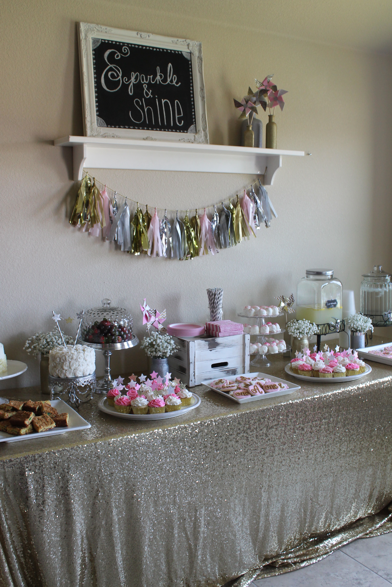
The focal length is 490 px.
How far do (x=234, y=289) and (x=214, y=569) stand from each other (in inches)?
47.9

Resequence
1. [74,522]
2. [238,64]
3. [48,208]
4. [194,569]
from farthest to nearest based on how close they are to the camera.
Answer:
[238,64]
[48,208]
[194,569]
[74,522]

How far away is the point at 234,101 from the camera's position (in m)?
2.26

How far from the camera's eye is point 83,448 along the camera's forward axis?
1.40m

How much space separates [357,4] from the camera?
2135mm

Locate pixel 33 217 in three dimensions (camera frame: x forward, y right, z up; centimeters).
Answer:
(193, -64, 30)

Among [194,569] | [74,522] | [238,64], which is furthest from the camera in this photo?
[238,64]

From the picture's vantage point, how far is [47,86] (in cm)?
191

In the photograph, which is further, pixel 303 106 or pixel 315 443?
pixel 303 106

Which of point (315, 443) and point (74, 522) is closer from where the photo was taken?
point (74, 522)

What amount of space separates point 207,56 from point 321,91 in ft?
2.24

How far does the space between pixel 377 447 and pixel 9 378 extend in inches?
60.3

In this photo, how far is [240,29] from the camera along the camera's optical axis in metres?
2.30

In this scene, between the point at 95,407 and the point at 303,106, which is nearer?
the point at 95,407

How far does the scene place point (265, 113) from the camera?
2.41 metres

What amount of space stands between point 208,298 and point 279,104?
3.14 feet

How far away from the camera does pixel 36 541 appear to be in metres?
1.34

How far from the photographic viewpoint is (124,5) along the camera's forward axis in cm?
203

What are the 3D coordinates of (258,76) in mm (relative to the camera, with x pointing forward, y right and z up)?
(2369, 300, 1043)

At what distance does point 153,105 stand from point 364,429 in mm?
1605

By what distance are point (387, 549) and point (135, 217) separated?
5.56ft

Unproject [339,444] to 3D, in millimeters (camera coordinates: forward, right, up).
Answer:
(1963, 572, -602)

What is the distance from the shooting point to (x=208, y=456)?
163 cm
